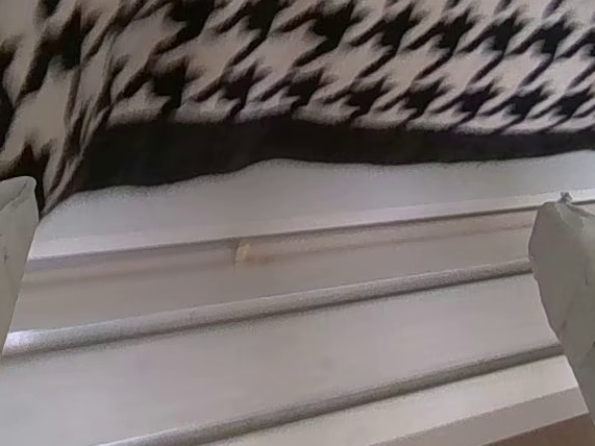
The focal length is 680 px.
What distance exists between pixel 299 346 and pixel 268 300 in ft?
0.075

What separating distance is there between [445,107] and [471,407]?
5.63 inches

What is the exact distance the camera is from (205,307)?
266 millimetres

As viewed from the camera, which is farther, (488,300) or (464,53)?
(488,300)

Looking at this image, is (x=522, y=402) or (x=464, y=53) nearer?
(x=464, y=53)

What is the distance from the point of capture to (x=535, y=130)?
263 mm

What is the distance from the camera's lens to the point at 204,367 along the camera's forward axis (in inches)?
10.17

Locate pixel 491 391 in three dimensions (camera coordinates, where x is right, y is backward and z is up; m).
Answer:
(0.087, -0.318, -0.077)

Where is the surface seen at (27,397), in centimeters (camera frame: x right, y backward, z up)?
(-9.3, -22.3, -6.0)

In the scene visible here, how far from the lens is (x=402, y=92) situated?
231 millimetres

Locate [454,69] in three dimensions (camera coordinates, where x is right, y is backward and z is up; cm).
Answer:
(5.1, -23.2, 5.1)

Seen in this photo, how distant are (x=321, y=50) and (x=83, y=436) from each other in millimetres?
152

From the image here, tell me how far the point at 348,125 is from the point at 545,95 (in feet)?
0.241

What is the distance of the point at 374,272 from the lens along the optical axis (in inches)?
12.20

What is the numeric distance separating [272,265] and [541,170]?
0.168m

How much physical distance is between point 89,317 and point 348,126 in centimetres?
11.6

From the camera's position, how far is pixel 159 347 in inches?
9.92

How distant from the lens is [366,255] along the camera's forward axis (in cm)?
31.1

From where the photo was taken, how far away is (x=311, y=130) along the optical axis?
0.231m

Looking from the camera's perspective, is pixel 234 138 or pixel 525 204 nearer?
pixel 234 138

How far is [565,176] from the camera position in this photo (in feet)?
1.247
